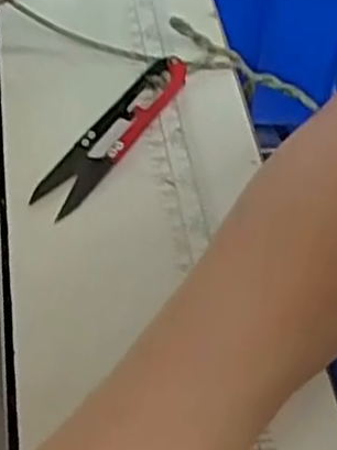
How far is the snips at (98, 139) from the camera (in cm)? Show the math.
Opposite edges: (167, 56), (33, 204)
Real size: about 9.3 cm
Size in the image = sqrt((167 - 33)^2 + (204 - 56)^2) = 200 px
Focal length: about 820 px
Distance from the camera = focal length * real size / size in the image = 820 * 9.3 / 200 = 38.1 cm
